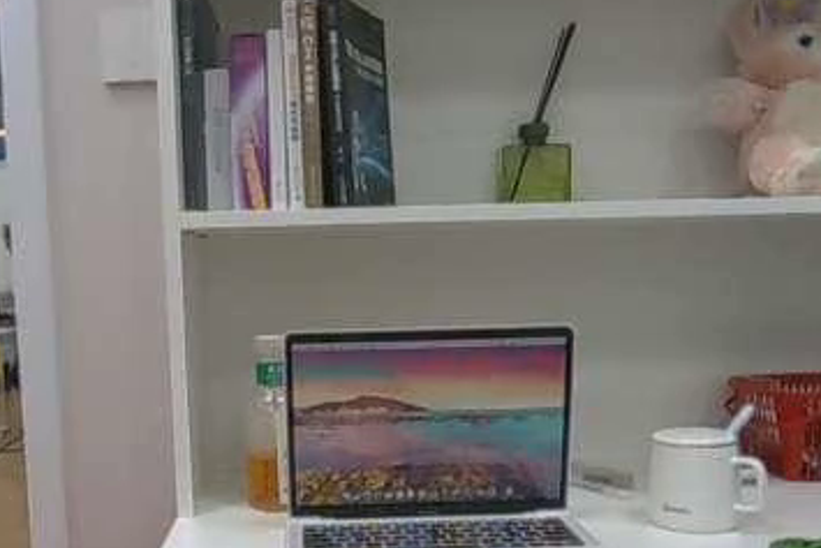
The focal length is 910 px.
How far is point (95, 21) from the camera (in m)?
1.207
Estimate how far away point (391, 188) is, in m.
1.194
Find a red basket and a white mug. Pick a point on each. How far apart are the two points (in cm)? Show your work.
Red basket: pixel (810, 433), depth ≈ 109.5 cm
White mug: pixel (699, 491), depth ≈ 91.0 cm
Difference in the image plane ≈ 22.0 cm
Depth difference = 109.5 − 91.0 = 18.5 cm
Straight-line distance = √(difference in the image plane² + depth difference²) = √(22.0² + 18.5²) = 28.7 cm
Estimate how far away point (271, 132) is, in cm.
104.8
